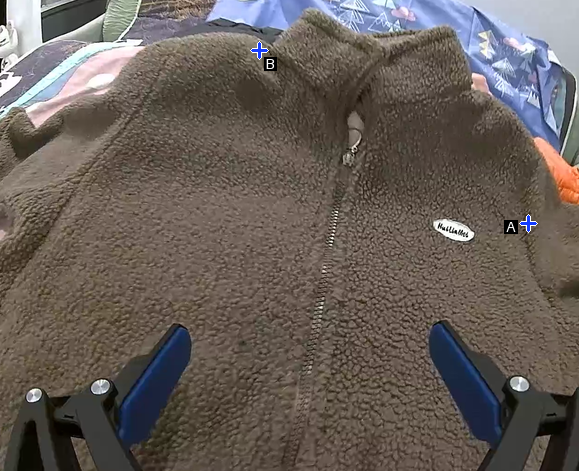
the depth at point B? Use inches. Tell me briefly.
9.9 inches.
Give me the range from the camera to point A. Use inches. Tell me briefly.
Point A sits about 8.6 inches away.
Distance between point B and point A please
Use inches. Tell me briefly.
Just about 13.0 inches.
